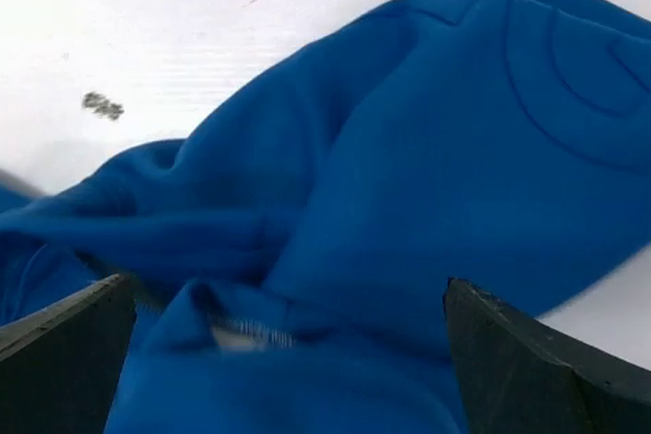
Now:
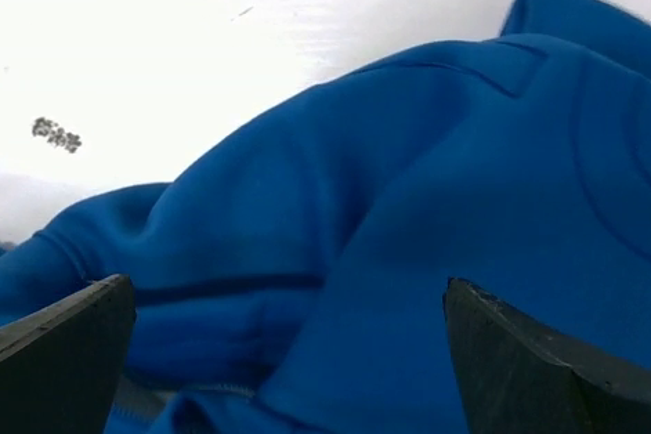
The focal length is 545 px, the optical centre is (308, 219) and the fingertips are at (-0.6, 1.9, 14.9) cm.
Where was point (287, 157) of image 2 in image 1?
[285, 96]
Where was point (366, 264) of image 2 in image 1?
[345, 179]
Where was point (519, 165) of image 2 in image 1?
[463, 81]
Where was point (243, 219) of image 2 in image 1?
[250, 151]
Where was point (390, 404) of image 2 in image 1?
[369, 282]
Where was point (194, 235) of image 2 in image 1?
[210, 167]
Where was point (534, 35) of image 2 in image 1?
out of view
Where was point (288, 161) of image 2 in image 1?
[285, 99]
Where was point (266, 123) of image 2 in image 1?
[269, 77]
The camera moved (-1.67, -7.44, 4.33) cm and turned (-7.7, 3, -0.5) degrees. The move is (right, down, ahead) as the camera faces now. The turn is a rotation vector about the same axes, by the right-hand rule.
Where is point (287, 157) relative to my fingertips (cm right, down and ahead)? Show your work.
Same point in image 1: (285, 96)
Lens distortion: small
Without the rotation = (285, 96) rotated by (7.7, -3, 0.5) degrees = (256, 15)
Shift in y = 15 - 157 = -142 px
Pixels from centre = 15 - 219 = -204 px
Depth = (focal length * move down - pixels from centre * move ahead) / shift = (545 * (-7.44) - (-204) * 4.33) / (-142) = (-4054.8 - (-883.32)) / (-142) = -3171.48 / (-142) = 22.3 cm
Right of the camera = (x - centre x) * depth / focal length = (287 - 308) * 22.3 / 545 = -0.9 cm
Down from the camera = (y - centre y) * depth / focal length = (157 - 219) * 22.3 / 545 = -2.5 cm
From the fingertips = (right, down, depth) - fingertips = (-0.9, -2.5, 22.3) - (-0.6, 1.9, 14.9) = (-0.3, -4.4, 7.4) cm
Between the fingers? no
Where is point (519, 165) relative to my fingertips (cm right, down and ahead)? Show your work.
Same point in image 1: (463, 81)
Lens distortion: small
Without the rotation = (463, 81) rotated by (7.7, -3, 0.5) degrees = (440, 4)
Shift in y = 4 - 165 = -161 px
Pixels from centre = 4 - 219 = -215 px
Depth = (focal length * move down - pixels from centre * move ahead) / shift = (545 * (-7.44) - (-215) * 4.33) / (-161) = (-4054.8 - (-930.95)) / (-161) = -3123.85 / (-161) = 19.4 cm
Right of the camera = (x - centre x) * depth / focal length = (519 - 308) * 19.4 / 545 = 7.5 cm
Down from the camera = (y - centre y) * depth / focal length = (165 - 219) * 19.4 / 545 = -1.9 cm
From the fingertips = (right, down, depth) - fingertips = (7.5, -1.9, 19.4) - (-0.6, 1.9, 14.9) = (8.1, -3.8, 4.5) cm
Between the fingers? no
